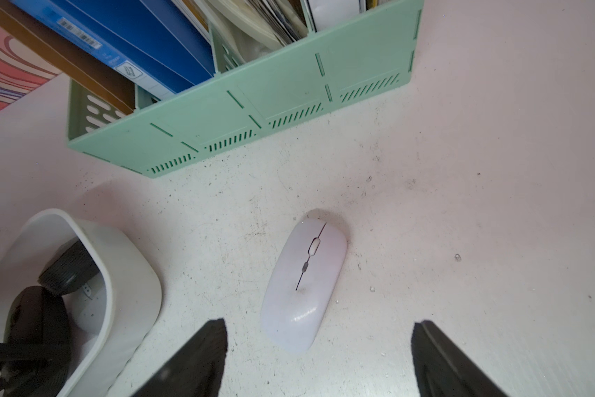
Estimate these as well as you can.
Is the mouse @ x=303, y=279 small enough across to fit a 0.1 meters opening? yes
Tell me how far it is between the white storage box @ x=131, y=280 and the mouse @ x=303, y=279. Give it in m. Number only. 0.168
